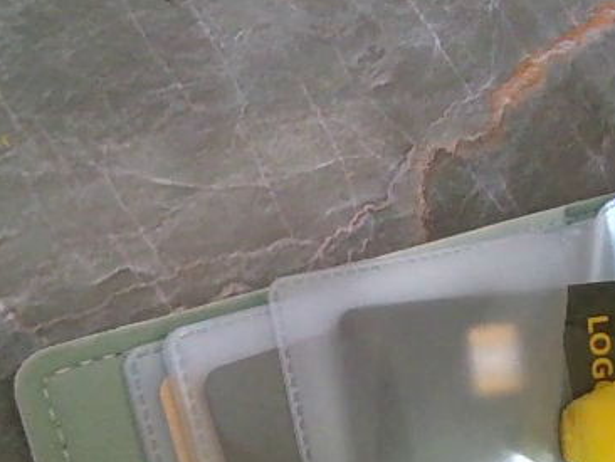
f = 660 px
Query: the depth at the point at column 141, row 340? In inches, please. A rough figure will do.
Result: 4
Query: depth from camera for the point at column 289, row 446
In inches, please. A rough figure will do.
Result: 4
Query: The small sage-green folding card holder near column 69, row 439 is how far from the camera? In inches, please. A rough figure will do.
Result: 4
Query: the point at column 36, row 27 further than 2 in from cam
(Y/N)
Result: Y
